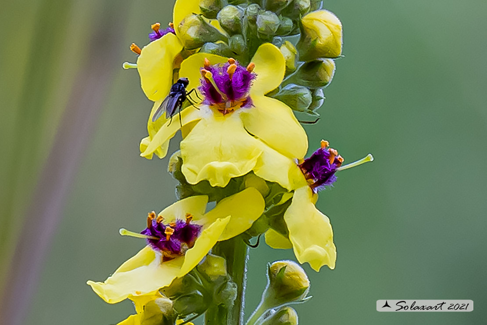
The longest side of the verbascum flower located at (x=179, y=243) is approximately 0.02m.
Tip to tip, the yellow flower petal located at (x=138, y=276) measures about 0.01m.
